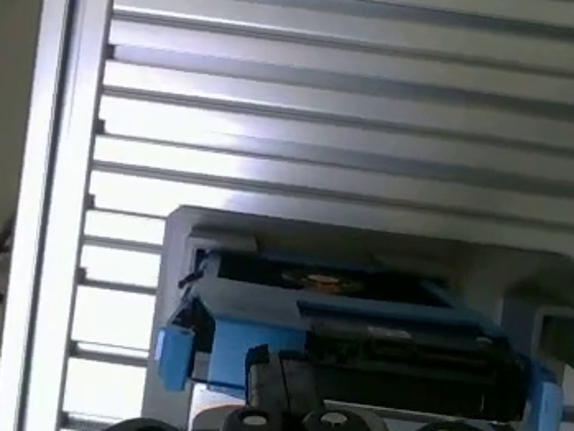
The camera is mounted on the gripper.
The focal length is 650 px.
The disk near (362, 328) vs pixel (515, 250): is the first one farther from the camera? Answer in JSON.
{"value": false}
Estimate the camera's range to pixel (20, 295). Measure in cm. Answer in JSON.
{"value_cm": 33.6}
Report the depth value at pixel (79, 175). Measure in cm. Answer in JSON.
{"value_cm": 33.3}
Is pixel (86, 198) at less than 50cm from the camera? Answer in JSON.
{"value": true}
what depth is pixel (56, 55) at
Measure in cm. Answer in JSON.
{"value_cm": 32.5}
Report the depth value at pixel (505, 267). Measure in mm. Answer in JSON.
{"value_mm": 350}
